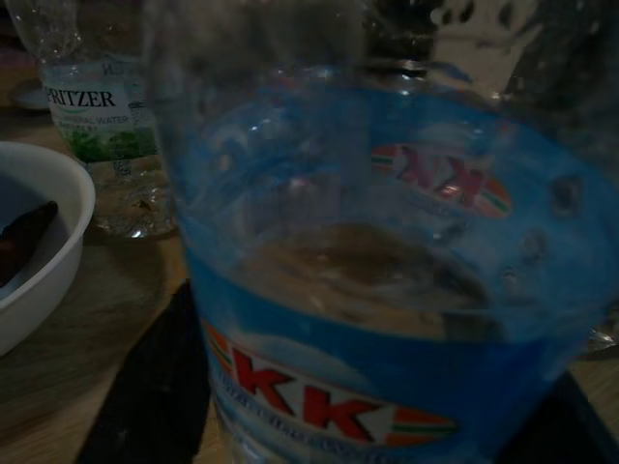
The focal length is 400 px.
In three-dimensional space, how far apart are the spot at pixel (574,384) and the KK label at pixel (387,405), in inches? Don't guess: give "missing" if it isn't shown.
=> About 1.3 inches
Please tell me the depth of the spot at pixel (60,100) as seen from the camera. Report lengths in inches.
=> About 7.5 inches
